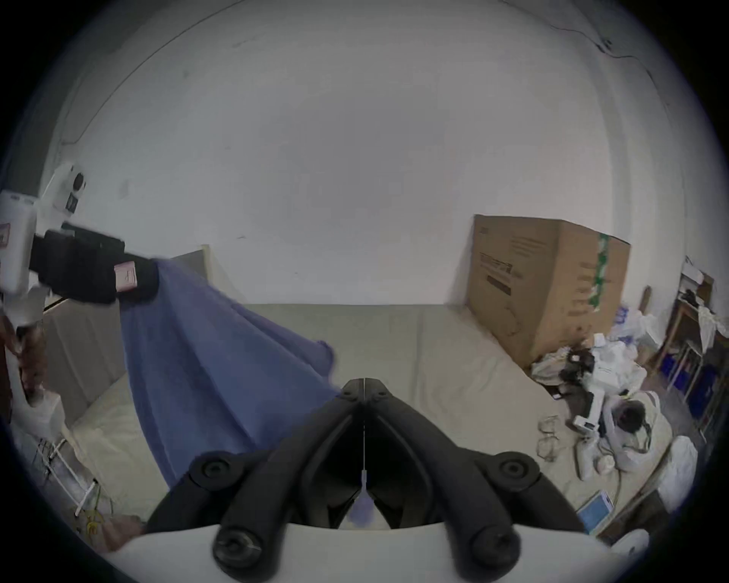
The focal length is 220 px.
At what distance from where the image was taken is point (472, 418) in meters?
0.426

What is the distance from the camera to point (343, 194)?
3.200ft

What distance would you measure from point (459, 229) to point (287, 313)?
0.971 m

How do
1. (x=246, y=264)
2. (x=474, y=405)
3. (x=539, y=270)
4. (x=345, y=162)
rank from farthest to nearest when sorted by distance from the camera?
1. (x=246, y=264)
2. (x=345, y=162)
3. (x=539, y=270)
4. (x=474, y=405)

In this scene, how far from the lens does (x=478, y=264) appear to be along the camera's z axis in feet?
3.220

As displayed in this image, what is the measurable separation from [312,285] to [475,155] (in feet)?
3.630

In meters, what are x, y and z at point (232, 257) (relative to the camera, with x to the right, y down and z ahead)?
(-0.763, -0.202, 1.089)

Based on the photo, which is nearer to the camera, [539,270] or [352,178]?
[539,270]

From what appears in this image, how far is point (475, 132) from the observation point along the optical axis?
2.695 ft

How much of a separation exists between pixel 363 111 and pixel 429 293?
3.331ft

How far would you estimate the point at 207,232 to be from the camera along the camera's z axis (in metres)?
1.041

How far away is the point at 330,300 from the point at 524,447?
104.4 cm

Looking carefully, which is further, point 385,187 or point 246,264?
point 246,264

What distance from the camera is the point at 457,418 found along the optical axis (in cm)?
43.3

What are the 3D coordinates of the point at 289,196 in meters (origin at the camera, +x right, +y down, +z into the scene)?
(-0.381, -0.485, 0.980)

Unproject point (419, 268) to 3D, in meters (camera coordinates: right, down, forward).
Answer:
(0.283, -0.123, 1.081)

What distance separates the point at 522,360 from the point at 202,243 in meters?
1.694

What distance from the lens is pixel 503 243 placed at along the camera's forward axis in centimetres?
74.3

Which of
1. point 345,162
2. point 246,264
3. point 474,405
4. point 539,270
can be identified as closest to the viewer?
point 474,405

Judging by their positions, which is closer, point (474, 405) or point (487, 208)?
point (474, 405)

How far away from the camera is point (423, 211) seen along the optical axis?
98.9 centimetres

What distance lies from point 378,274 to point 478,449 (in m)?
0.889

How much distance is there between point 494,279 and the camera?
2.690ft
